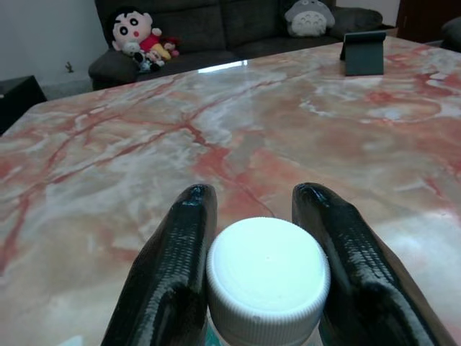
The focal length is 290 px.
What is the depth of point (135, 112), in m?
0.53
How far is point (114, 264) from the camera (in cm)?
24.5
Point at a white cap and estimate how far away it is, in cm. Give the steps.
Pixel: (268, 270)
Edges: (208, 281), (329, 281)
Span in pixels = 329 - 208 = 121 px
True span ≈ 2.6 cm
Depth = focal length × true span / span in pixels = 290 × 2.6 / 121 = 6.2 cm
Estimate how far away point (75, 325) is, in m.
0.20
